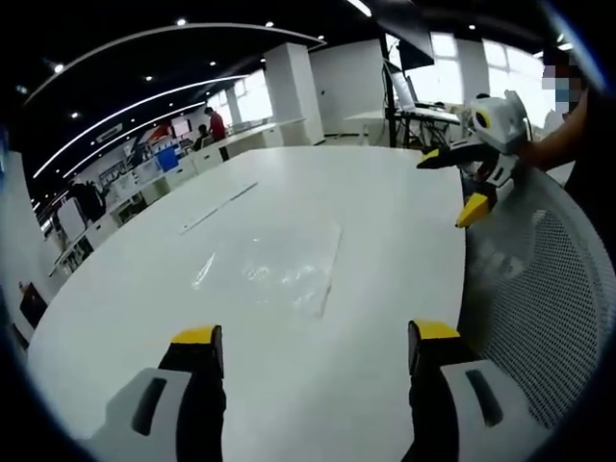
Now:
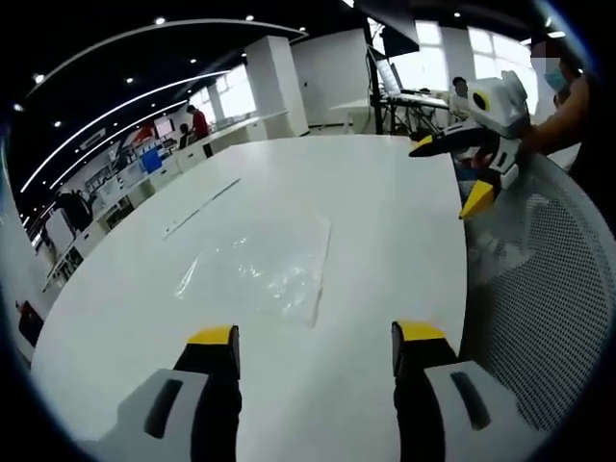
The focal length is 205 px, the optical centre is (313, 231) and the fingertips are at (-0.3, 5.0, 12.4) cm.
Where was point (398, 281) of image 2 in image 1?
[403, 285]
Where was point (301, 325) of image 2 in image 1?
[311, 318]
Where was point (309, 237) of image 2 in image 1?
[321, 240]
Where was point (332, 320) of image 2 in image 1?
[341, 319]
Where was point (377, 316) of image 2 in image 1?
[385, 318]
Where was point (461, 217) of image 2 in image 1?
[457, 225]
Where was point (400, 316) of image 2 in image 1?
[415, 316]
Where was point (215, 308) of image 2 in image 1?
[227, 302]
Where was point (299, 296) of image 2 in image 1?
[309, 290]
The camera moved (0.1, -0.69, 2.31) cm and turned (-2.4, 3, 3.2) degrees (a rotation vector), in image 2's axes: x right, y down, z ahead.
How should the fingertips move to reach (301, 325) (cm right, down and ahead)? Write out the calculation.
In image 1: (311, 318)
Lens distortion: too large to triangulate
Depth ~ 20.3 cm
Right of the camera ~ -1.3 cm
Down from the camera ~ 10.1 cm
Offset = (right, down, depth) - fingertips = (-1.3, 10.1, 20.3) - (-0.3, 5.0, 12.4) = (-1.0, 5.1, 7.9) cm
Between the fingers? no
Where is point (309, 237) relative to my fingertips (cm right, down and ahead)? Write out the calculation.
In image 1: (321, 240)
Lens distortion: small
With the camera's turn undone = (321, 240) rotated by (2.4, -3, -3.2) degrees = (311, 231)
Parallax in y = 231 - 237 = -6 px, too small to triangulate
Depth ~ 31.7 cm
Right of the camera = (x - centre x) * depth / focal length = (309 - 313) * 31.7 / 205 = -0.6 cm
Down from the camera = (y - centre y) * depth / focal length = (237 - 231) * 31.7 / 205 = 0.9 cm
Offset = (right, down, depth) - fingertips = (-0.6, 0.9, 31.7) - (-0.3, 5.0, 12.4) = (-0.3, -4.1, 19.3) cm
Between the fingers? no
